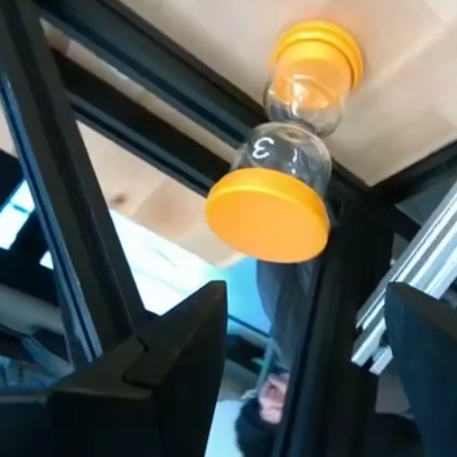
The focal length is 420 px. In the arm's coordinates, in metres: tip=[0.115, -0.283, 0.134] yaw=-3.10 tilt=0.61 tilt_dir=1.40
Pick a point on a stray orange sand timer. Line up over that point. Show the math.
Stray orange sand timer: pixel (290, 147)
Going straight down, the gripper lands at: (329, 54)
Error right in the image ~ -0.010 m
Error up in the image ~ -0.005 m
Image right, in the arm's axes = (cos(yaw), sin(yaw)) = (cos(-3.10), sin(-3.10)) = (-0.999, -0.042)
Image up, in the arm's axes = (-sin(yaw), cos(yaw)) = (0.042, -0.999)
Move = error right * image right + error up * image up = -0.010 * (-0.999, -0.042) + (-0.005) * (0.042, -0.999) = (0.010, 0.005) m
Target = tip + move = (0.115, -0.283) + (0.010, 0.005) = (0.125, -0.278) m
Length of the move = sqrt(0.010**2 + 0.005**2) = 0.011 m
Lined up already (within 0.02 m)? 0.011 < 0.02, so yes
